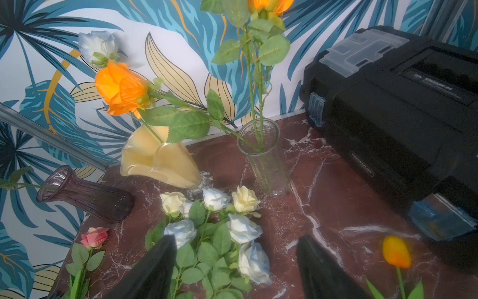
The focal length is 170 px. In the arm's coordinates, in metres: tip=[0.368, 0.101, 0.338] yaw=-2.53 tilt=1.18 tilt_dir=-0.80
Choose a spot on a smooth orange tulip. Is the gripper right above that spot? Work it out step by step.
Smooth orange tulip: pixel (121, 86)
Going straight down, the gripper lands at: (293, 281)
Error right in the image ≈ -0.134 m
Error up in the image ≈ 0.160 m
Image right, in the arm's axes = (cos(yaw), sin(yaw)) = (cos(-2.53), sin(-2.53)) = (-0.819, -0.574)
Image up, in the arm's axes = (-sin(yaw), cos(yaw)) = (0.574, -0.819)
Move = error right × image right + error up × image up = -0.134 × (-0.819, -0.574) + 0.160 × (0.574, -0.819) = (0.202, -0.054) m
Target = tip + move = (0.368, 0.101) + (0.202, -0.054) = (0.570, 0.047) m
Length of the move = √(0.202² + (-0.054)²) = 0.209 m
Lined up (within 0.02 m)? 0.209 ≥ 0.02, so no
